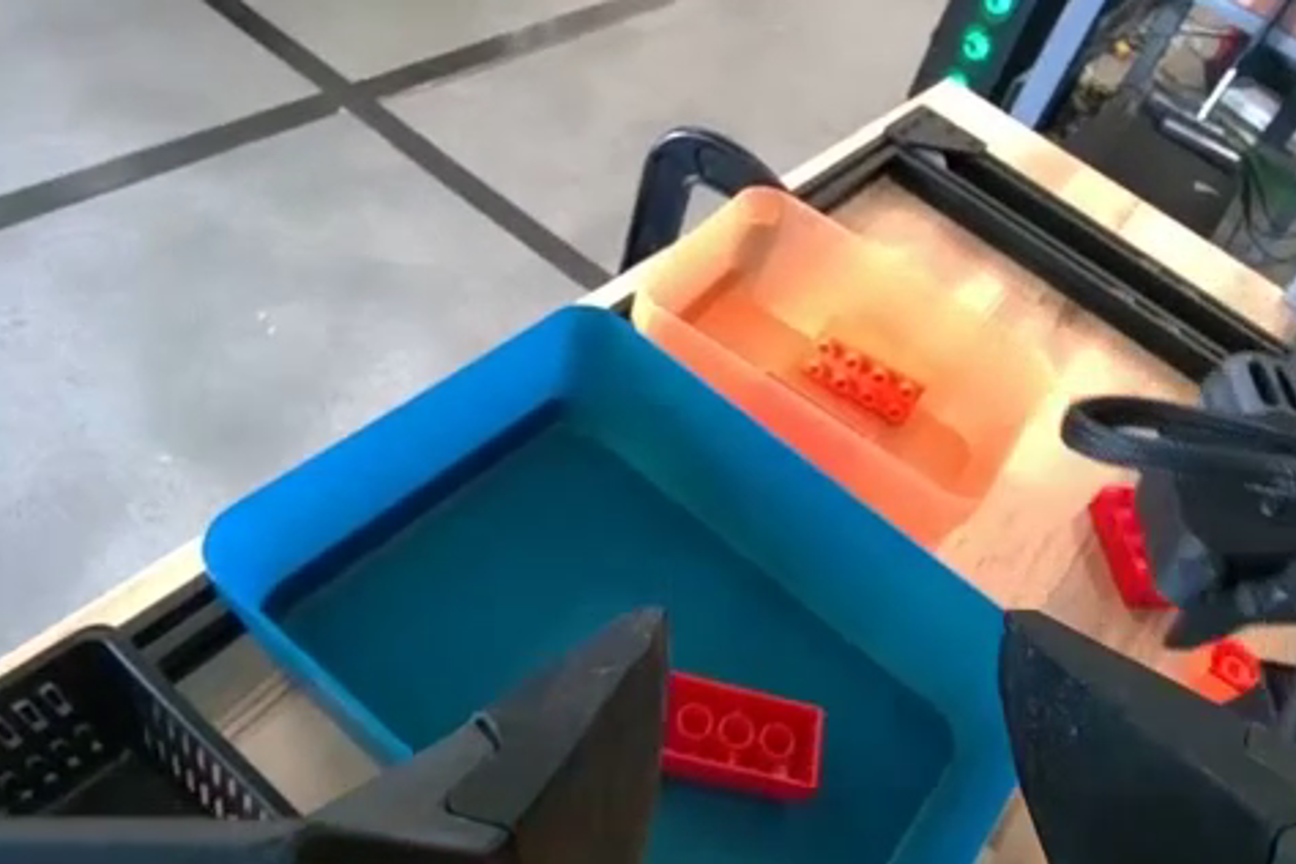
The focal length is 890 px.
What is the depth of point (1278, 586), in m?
0.236
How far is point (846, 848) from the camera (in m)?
0.342
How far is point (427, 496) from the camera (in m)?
0.366
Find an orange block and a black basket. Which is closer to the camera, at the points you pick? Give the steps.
Orange block: at (862, 384), depth ≈ 48.6 cm
Black basket: at (12, 745), depth ≈ 25.4 cm
Depths: 25.4 < 48.6
Closer: black basket
